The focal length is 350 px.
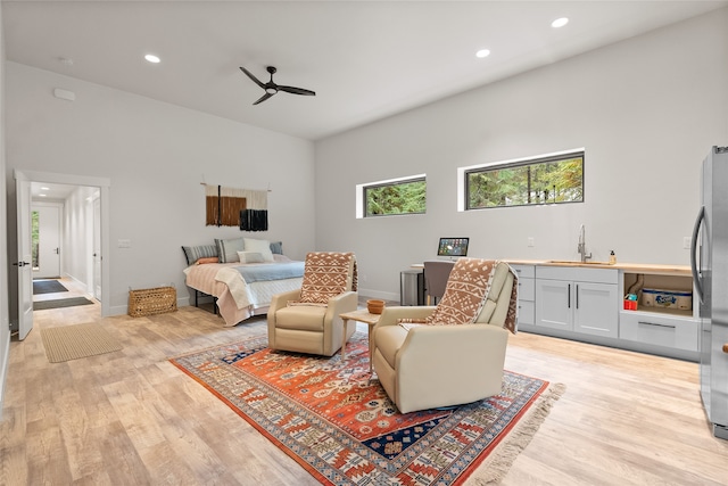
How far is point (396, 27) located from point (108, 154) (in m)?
4.35

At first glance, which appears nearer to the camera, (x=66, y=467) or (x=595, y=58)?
(x=66, y=467)

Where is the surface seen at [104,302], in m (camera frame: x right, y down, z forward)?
(-3.67, 0.83, 4.88)

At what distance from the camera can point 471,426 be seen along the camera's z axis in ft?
6.68

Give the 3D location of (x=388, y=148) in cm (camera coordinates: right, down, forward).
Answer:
(43, -165, 605)

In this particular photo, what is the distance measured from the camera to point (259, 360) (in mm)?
3123

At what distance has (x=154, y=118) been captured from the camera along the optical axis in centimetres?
534

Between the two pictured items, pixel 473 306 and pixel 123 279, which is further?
pixel 123 279

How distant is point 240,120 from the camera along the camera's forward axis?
6.21 m

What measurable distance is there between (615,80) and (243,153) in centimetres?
563

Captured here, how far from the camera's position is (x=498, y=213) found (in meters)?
4.68

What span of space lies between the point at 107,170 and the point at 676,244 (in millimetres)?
6989

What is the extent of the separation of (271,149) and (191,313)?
3440 millimetres

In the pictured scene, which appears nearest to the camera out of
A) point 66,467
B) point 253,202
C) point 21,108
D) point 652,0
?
point 66,467

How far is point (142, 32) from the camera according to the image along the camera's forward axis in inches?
140

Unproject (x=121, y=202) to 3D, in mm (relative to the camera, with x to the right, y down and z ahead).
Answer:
(-3568, -602, 5078)

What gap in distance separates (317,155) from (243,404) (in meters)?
5.99

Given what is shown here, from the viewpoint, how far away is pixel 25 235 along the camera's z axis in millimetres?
4004

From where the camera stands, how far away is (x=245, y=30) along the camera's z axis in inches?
138

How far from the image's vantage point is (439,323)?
8.08ft

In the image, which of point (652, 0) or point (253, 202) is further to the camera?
point (253, 202)

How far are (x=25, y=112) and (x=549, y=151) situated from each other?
21.4 feet

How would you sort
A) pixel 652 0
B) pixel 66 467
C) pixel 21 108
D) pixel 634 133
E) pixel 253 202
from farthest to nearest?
pixel 253 202
pixel 21 108
pixel 634 133
pixel 652 0
pixel 66 467
